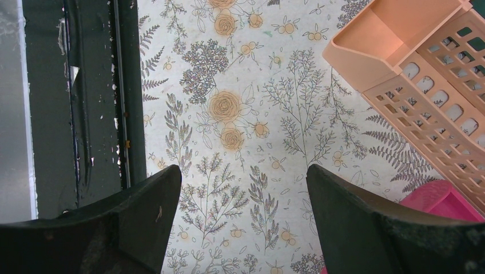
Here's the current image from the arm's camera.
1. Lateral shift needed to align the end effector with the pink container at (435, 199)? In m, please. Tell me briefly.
Looks like 0.197 meters right.
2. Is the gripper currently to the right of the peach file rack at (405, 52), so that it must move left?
No
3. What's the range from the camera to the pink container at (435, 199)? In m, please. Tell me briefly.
Around 0.252 meters.
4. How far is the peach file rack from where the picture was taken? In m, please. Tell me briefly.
Maybe 0.228 meters.
